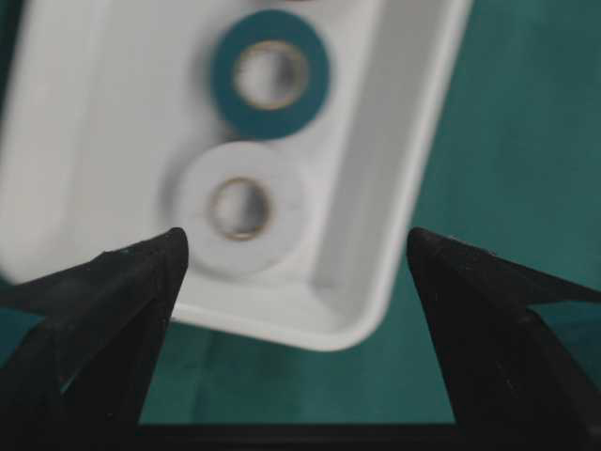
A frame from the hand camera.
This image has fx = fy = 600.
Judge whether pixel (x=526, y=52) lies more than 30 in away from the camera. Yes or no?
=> No.
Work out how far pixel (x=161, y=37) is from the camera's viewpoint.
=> 13.9 in.
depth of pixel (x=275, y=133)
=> 13.2 in.
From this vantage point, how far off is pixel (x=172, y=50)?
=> 13.9 in.
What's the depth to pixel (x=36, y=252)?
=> 13.6 in.
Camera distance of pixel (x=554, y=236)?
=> 14.0 in.
